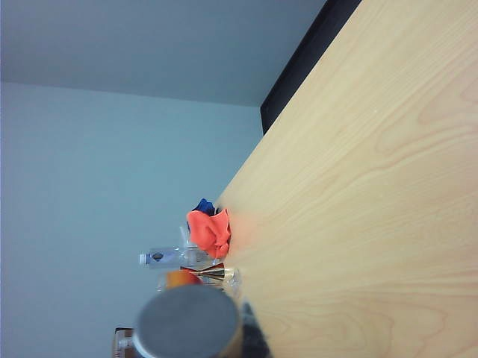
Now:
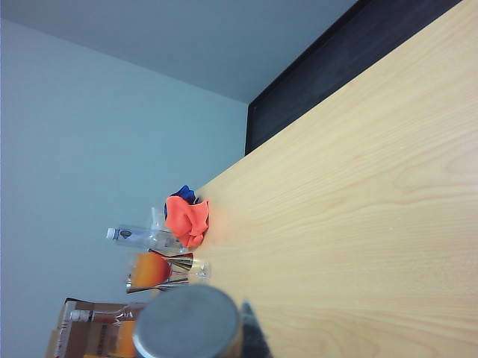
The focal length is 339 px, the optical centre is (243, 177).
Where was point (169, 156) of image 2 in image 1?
[193, 175]
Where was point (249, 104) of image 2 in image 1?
[260, 106]
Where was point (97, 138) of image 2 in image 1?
[123, 172]
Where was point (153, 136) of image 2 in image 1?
[174, 159]
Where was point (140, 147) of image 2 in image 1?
[164, 172]
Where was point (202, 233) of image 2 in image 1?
[227, 241]
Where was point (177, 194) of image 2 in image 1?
[196, 208]
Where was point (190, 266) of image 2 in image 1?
[222, 276]
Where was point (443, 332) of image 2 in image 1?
[447, 291]
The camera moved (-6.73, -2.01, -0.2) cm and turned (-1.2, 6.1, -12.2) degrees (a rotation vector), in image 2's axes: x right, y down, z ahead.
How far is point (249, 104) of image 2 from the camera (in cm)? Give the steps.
Match in image 1: (260, 106)
Lens distortion: small
Without the rotation = (260, 106) rotated by (1.2, -6.1, 12.2) degrees = (240, 100)
Disparity in x = 240 − 249 = -9 px, too small to triangulate
Depth by eye ≈ 264.1 cm
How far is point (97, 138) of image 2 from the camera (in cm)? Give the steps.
Match in image 1: (123, 172)
Lens distortion: small
Without the rotation = (123, 172) rotated by (1.2, -6.1, 12.2) degrees = (85, 134)
Disparity in x = 85 − 97 = -12 px
Pixels from centre = 85 − 243 = -158 px
Depth = (focal length × move right − pixels from centre × move ahead) / disparity = (339 × (-6.73) − (-158) × (-0.2)) / (-12) = (-2281.47 − 31.6) / (-12) = -2313.07 / (-12) = 192.8 cm
